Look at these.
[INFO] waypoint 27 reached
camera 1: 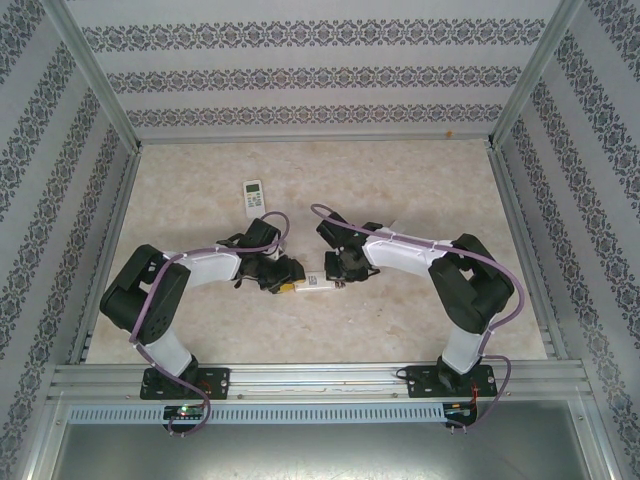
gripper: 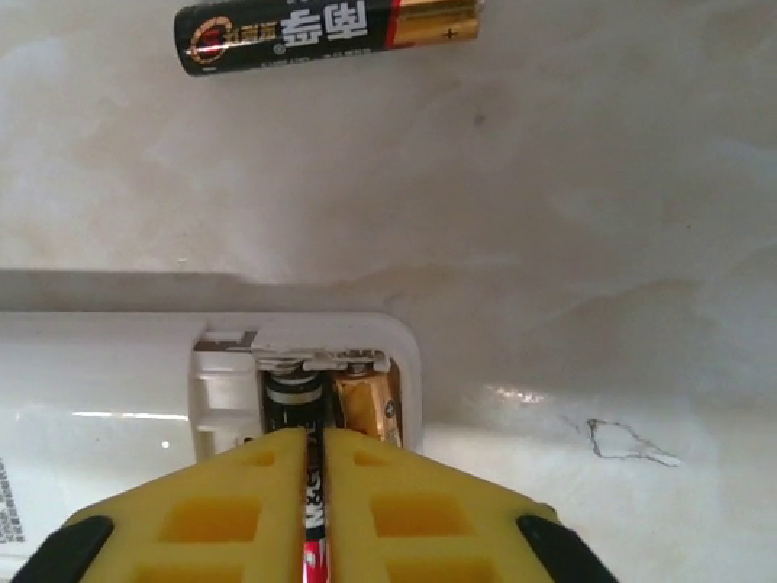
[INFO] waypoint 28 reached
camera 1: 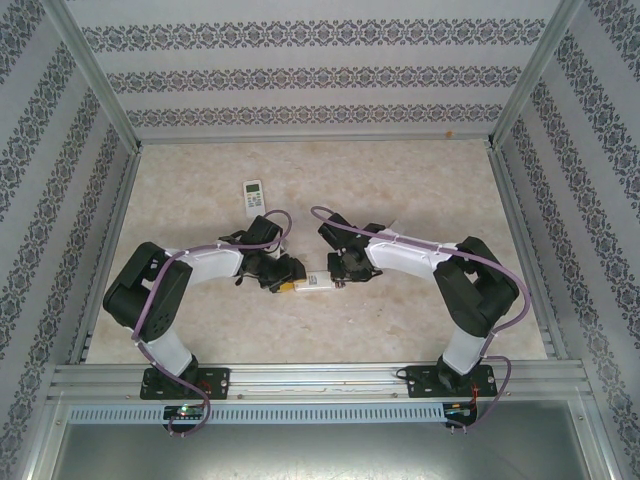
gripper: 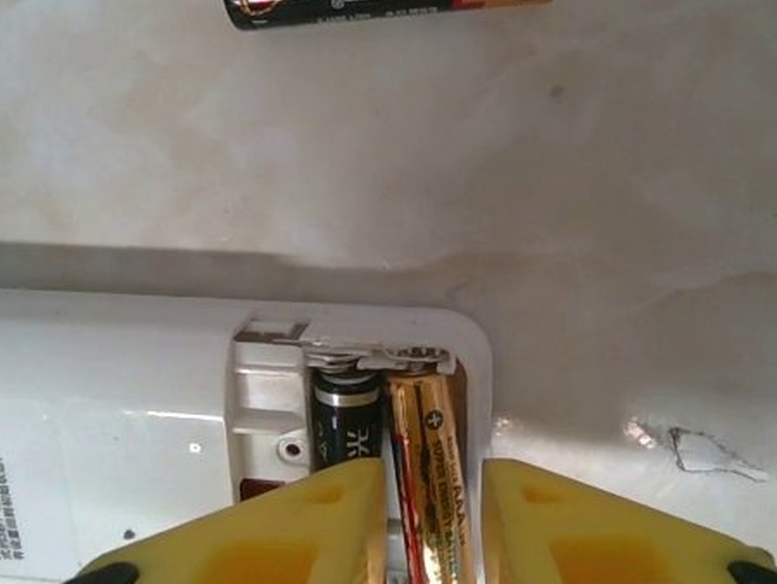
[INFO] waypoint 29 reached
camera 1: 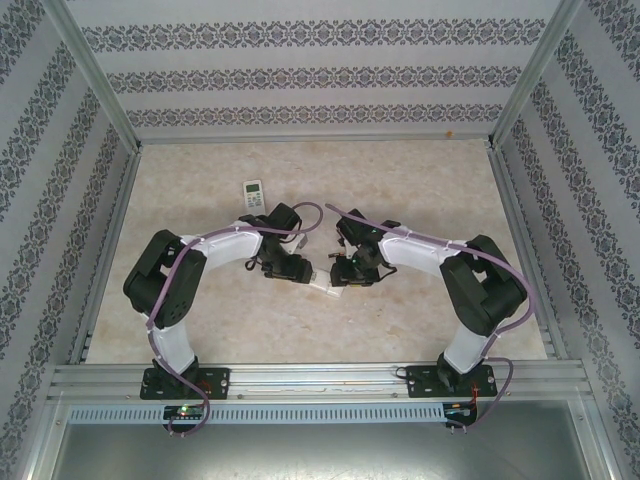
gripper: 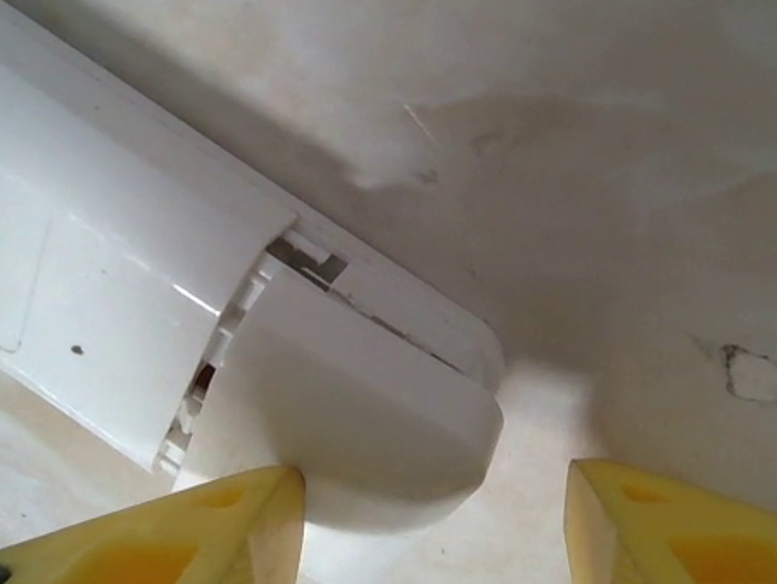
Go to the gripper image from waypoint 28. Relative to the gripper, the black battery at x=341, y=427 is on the left.
